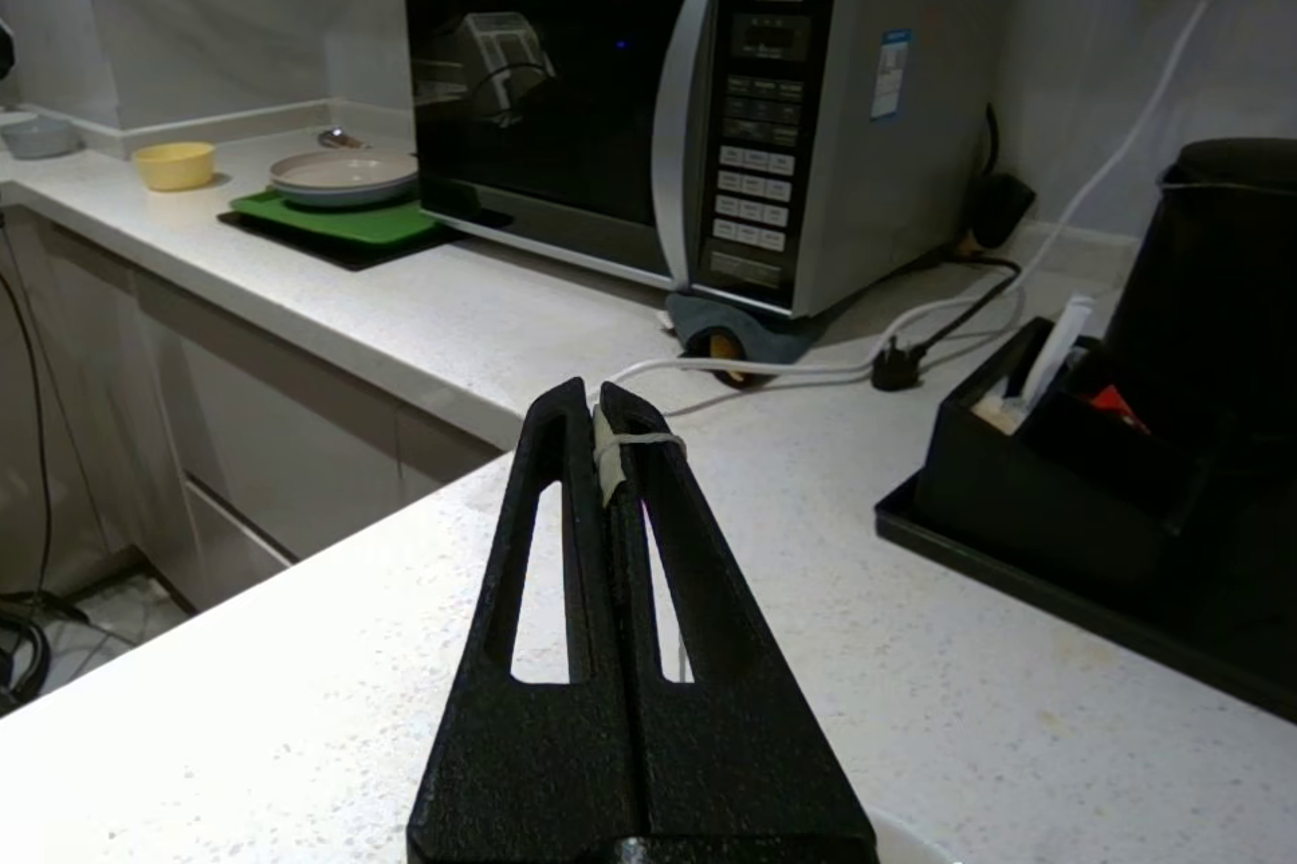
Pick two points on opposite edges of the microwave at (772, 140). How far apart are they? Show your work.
True size ≈ 56.5 cm
Edges: (416, 140), (981, 140)
Apparent size = 981 - 416 = 565 px
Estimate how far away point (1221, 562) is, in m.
0.476
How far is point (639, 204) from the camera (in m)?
0.761
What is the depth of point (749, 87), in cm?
65.2
